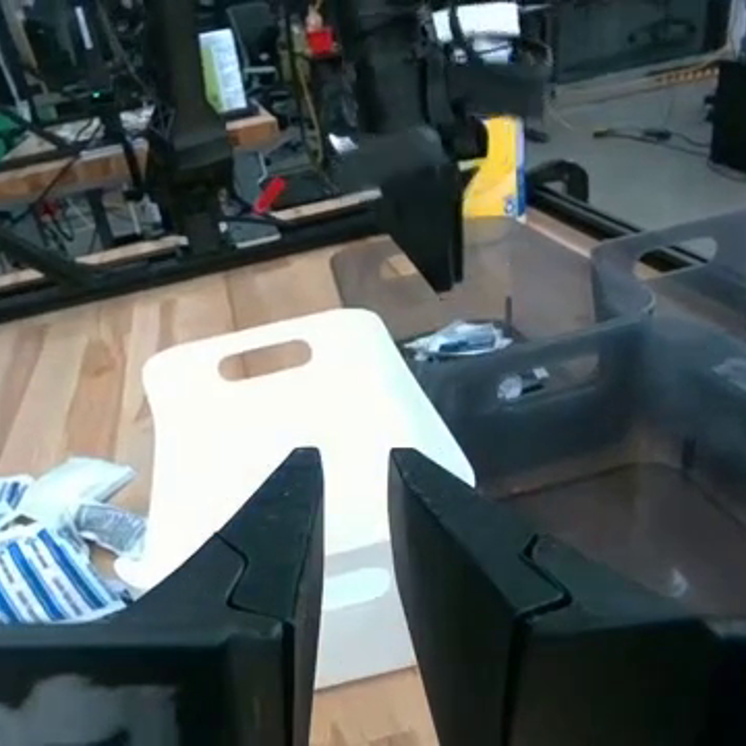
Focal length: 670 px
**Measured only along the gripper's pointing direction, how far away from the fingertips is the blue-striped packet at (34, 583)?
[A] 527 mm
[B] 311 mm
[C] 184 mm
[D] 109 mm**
C

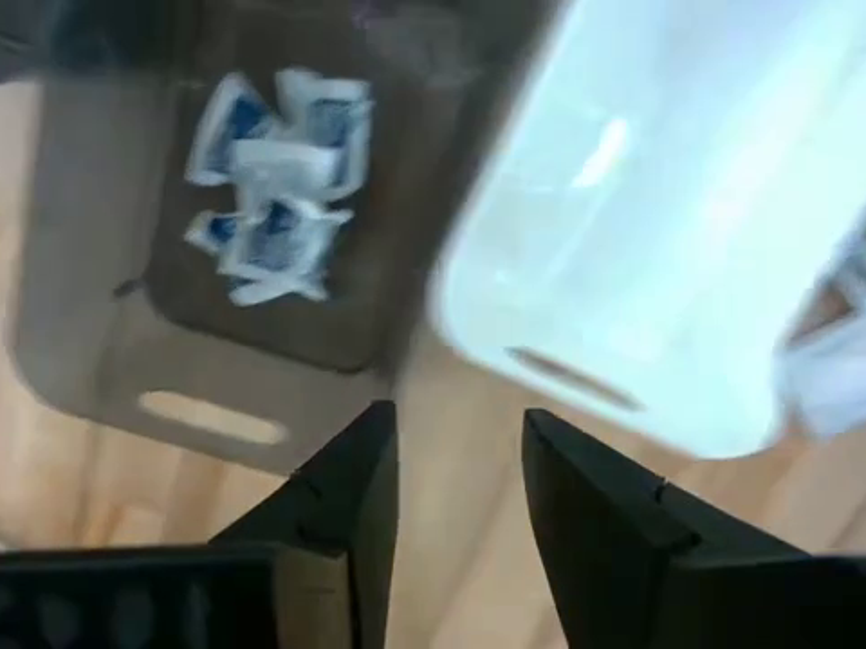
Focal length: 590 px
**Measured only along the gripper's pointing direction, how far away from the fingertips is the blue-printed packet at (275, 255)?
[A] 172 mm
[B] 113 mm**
A

